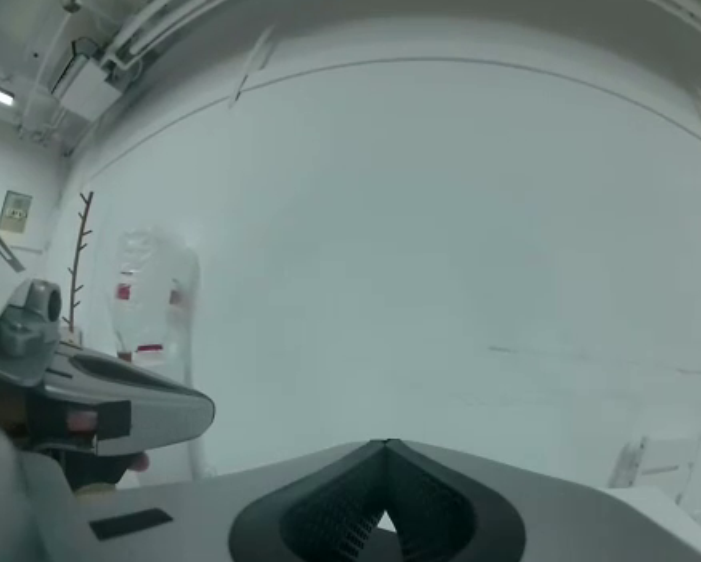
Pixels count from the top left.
the surface at (x=221, y=136) depth from viewpoint: 1060 mm
camera-to-surface at (x=495, y=356) distance: 545 mm
depth at the surface at (x=295, y=436): 688 mm
d_depth(the surface at (x=320, y=396), the surface at (x=410, y=455)): 606 mm
the surface at (x=589, y=266) observed depth: 490 mm
the surface at (x=375, y=242) range from camera: 712 mm
